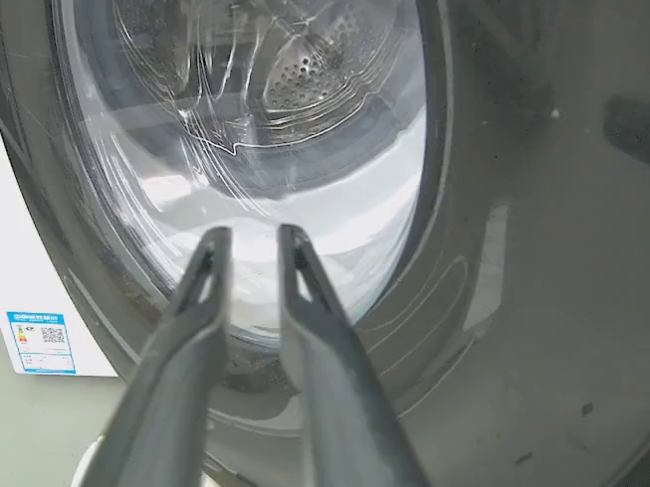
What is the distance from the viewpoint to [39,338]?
564 millimetres

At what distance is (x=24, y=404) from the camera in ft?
1.956

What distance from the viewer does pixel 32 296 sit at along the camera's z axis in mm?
526

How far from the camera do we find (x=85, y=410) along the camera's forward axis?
0.603 m

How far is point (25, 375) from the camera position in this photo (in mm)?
629

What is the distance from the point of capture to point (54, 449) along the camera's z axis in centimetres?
55.8

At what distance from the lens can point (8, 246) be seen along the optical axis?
48.4 cm

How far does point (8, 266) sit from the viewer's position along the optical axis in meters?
0.499
